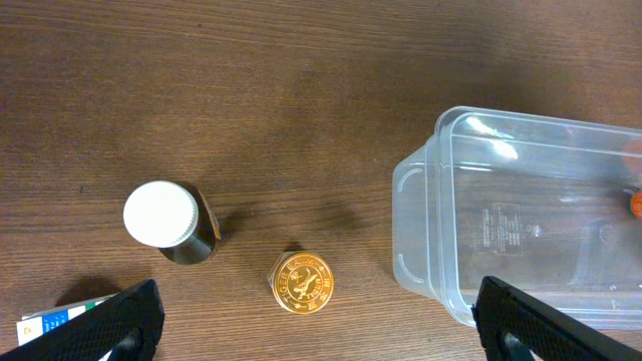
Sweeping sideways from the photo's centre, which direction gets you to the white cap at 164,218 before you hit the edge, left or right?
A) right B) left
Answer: B)
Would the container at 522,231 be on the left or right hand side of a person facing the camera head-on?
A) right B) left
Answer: B)
